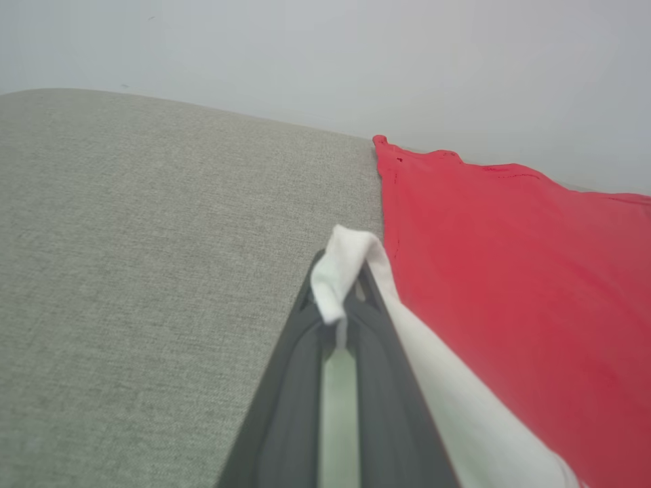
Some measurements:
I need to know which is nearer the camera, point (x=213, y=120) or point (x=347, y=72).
Point (x=213, y=120).
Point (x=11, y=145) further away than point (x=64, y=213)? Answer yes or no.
Yes.
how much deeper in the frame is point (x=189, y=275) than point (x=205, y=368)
34 mm.
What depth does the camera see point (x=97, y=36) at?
498 mm.
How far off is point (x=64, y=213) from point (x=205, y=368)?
142 mm.
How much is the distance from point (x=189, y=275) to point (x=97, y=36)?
527 mm.
